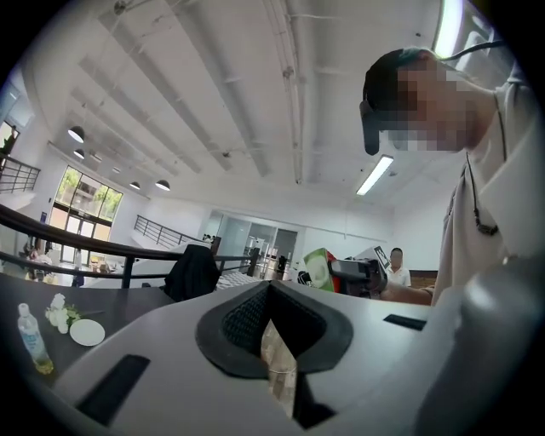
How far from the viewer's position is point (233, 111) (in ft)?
5.724

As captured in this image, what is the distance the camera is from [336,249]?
118.07 inches

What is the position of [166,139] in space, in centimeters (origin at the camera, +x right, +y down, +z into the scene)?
(-243.2, -186.2, 233.1)

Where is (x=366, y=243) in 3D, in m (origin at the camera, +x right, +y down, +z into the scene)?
(2.507, 0.659, 2.870)

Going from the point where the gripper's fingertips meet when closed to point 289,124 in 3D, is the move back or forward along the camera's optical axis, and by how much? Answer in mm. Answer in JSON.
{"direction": "forward", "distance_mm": 1698}

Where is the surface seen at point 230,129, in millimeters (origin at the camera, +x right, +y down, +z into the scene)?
(-743, -1684, 2167)

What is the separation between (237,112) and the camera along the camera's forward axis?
5.935 ft

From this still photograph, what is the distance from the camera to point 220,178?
3.726 meters

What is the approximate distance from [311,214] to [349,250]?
1361 millimetres

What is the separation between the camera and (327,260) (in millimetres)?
215

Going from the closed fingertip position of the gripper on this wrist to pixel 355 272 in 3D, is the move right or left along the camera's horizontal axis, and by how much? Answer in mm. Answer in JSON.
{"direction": "right", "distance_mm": 151}

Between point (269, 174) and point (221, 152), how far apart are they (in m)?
1.309

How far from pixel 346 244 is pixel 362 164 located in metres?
1.924

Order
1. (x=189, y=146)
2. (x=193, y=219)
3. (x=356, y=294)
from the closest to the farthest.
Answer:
1. (x=356, y=294)
2. (x=189, y=146)
3. (x=193, y=219)

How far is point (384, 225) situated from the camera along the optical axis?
285.1 cm

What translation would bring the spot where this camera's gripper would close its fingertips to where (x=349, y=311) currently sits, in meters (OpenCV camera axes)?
(0.038, 0.000, -0.052)

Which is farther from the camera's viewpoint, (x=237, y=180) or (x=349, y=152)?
(x=237, y=180)

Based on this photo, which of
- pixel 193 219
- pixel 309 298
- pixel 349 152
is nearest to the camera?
pixel 309 298

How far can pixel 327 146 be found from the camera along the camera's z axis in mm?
2066

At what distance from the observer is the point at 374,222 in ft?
9.615

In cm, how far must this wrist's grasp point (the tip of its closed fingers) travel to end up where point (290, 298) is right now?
3.0

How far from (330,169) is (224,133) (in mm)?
2336

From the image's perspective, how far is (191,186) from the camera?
148.15 inches

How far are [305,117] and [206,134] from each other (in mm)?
1990

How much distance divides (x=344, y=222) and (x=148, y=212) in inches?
246.82

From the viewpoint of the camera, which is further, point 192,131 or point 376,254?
point 192,131

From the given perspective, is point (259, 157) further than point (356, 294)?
Yes
